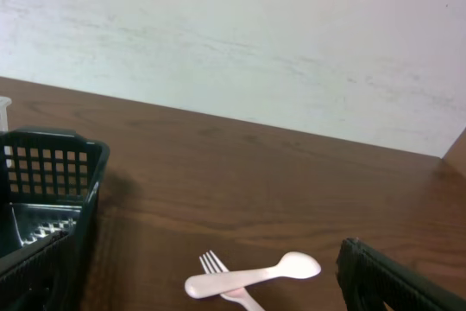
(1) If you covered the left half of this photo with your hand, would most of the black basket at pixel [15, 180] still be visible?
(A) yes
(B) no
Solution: B
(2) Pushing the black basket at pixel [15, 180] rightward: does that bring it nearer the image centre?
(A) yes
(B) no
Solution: A
